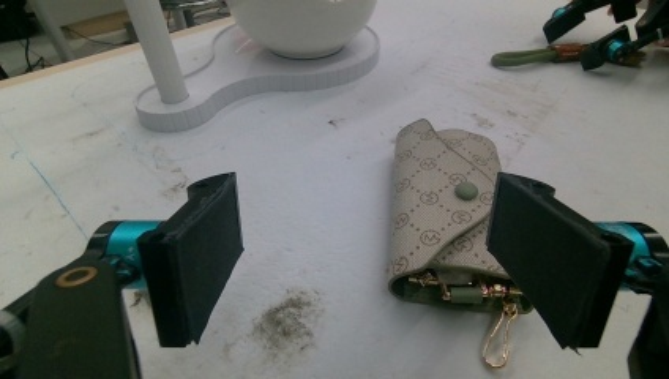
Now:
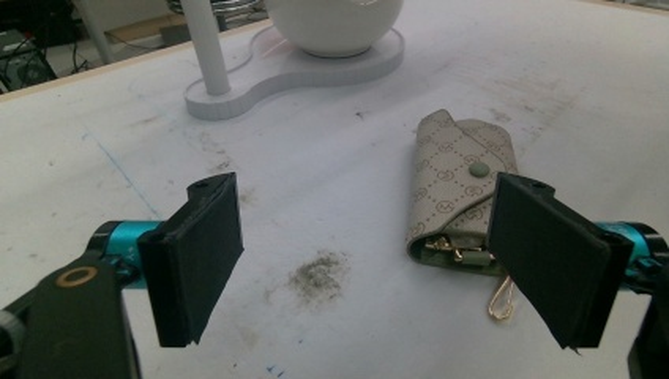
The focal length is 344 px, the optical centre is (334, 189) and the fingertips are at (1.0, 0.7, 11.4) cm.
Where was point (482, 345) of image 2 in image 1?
out of view
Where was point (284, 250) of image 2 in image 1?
[248, 290]
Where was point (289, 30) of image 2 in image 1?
[254, 29]
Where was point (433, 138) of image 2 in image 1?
[413, 152]
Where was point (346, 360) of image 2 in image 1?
out of view
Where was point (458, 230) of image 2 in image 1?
[446, 264]
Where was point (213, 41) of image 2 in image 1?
[165, 42]
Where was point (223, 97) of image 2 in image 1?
[179, 105]
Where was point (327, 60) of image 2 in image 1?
[297, 62]
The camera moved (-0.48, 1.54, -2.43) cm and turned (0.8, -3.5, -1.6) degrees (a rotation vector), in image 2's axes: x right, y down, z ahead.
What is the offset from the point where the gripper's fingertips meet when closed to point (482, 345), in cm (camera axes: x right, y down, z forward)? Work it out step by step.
In image 1: out of view, so can't triangulate
Estimated depth ≈ 14.7 cm
Right of the camera = (x − centre x) × depth / focal length = (482 − 334) × 14.7 / 344 = 6.3 cm
Down from the camera = (y − centre y) × depth / focal length = (345 − 189) × 14.7 / 344 = 6.7 cm
From the fingertips = (right, down, depth) − fingertips = (6.3, 6.7, 14.7) − (1.0, 0.7, 11.4) = (5.3, 6.0, 3.3) cm
Would the fingertips close on that exact spot? no
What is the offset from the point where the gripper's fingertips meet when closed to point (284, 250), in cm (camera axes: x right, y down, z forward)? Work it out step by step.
In image 1: (248, 290)
Lens distortion: small
Without the rotation = (248, 290) rotated by (-0.8, 3.5, 1.6) degrees = (267, 292)
Shift in y = 292 − 250 = 42 px
Pixels from centre = 292 − 189 = 103 px
Depth = (focal length × move down − pixels from centre × move ahead) / shift = (344 × 1.54 − 103 × (-2.43)) / 42 = (529.76 − (-250.29)) / 42 = 780.05 / 42 = 18.6 cm
Right of the camera = (x − centre x) × depth / focal length = (284 − 334) × 18.6 / 344 = -2.7 cm
Down from the camera = (y − centre y) × depth / focal length = (250 − 189) × 18.6 / 344 = 3.3 cm
From the fingertips = (right, down, depth) − fingertips = (-2.7, 3.3, 18.6) − (1.0, 0.7, 11.4) = (-3.7, 2.6, 7.2) cm
Would the fingertips close on that exact spot? no
